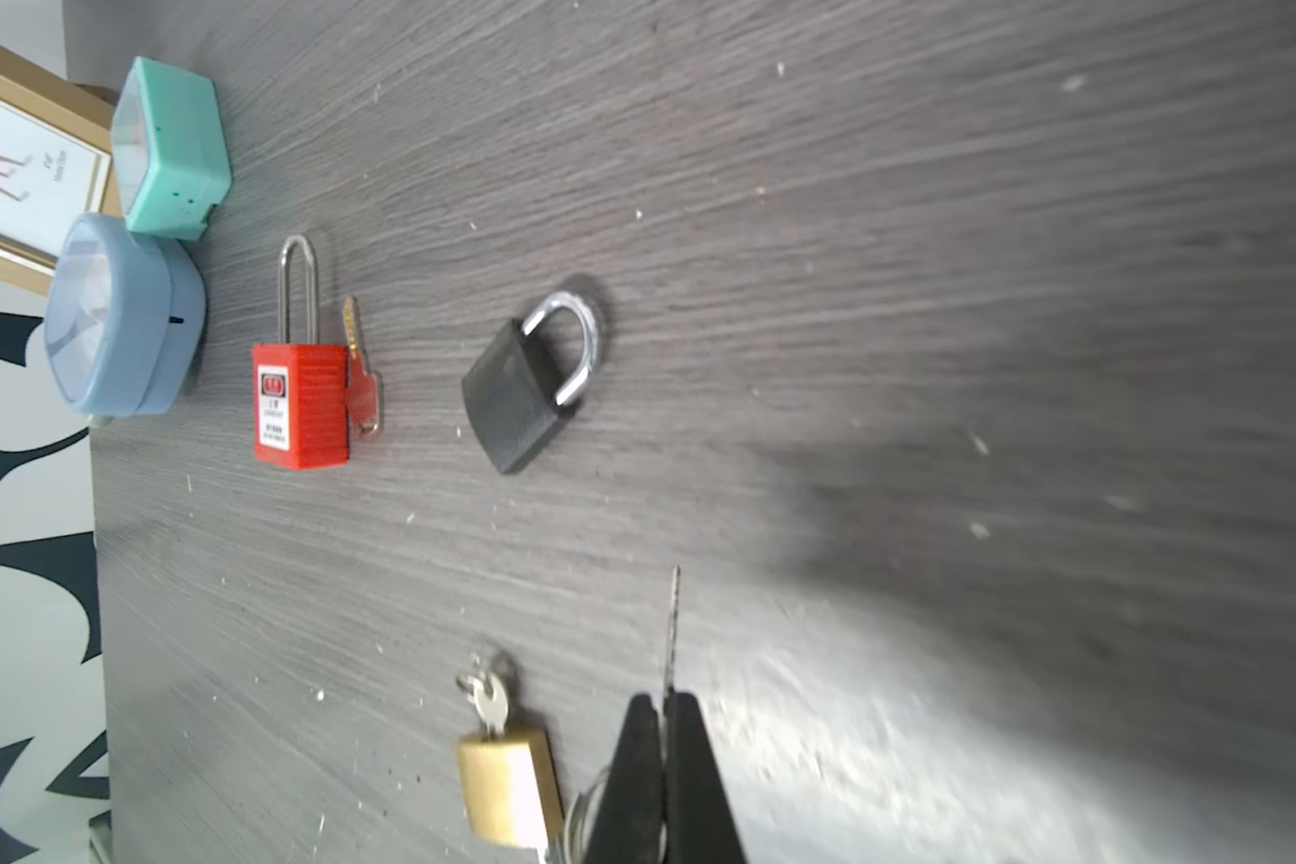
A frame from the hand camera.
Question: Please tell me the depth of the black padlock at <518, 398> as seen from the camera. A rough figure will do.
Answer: 15 cm.

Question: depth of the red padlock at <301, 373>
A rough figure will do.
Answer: 21 cm.

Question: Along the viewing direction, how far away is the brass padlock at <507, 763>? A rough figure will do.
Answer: 17 cm.

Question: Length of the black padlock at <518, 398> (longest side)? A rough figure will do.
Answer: 5 cm.

